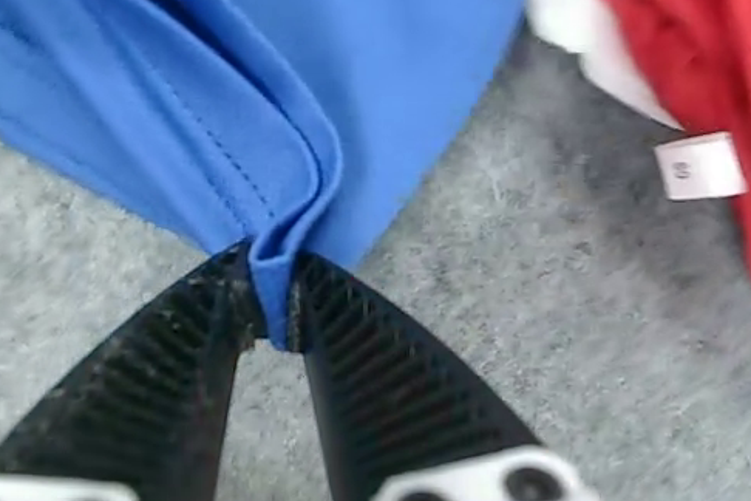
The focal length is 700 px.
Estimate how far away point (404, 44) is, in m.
0.153
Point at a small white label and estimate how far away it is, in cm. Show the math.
Position in the image: (702, 169)
Edge pixels: (693, 138), (708, 197)
Span in pixels = √((708 - 693)² + (197 - 138)²) = 61 px
True span ≈ 1.4 cm
Depth = focal length · true span / span in pixels = 700 · 1.4 / 61 = 16.1 cm
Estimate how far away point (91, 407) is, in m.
0.090
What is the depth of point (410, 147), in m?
0.157
